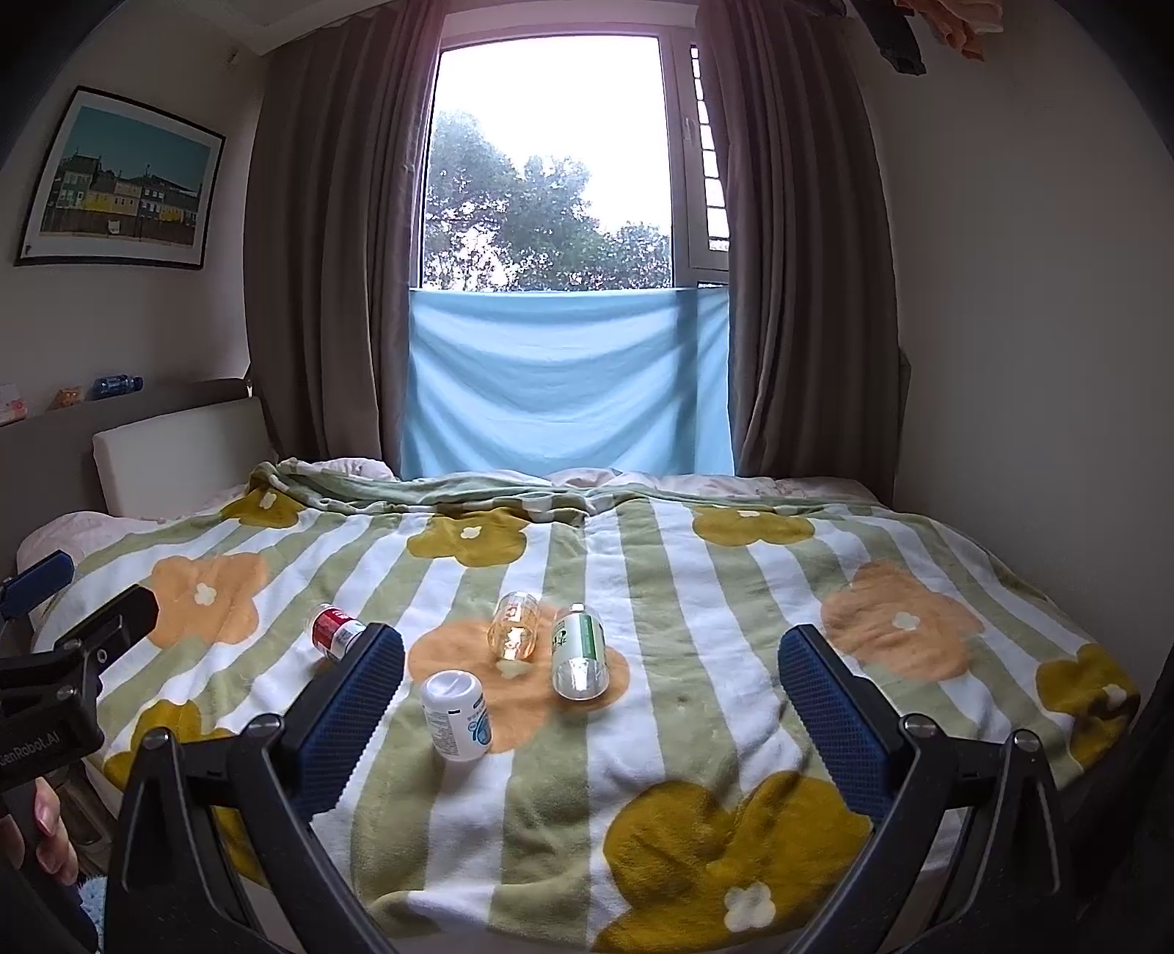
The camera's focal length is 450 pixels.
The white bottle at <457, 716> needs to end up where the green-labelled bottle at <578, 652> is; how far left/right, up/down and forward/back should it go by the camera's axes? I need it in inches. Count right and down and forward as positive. [+4.3, -1.5, +3.6]
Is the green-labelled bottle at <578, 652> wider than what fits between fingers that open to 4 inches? No.
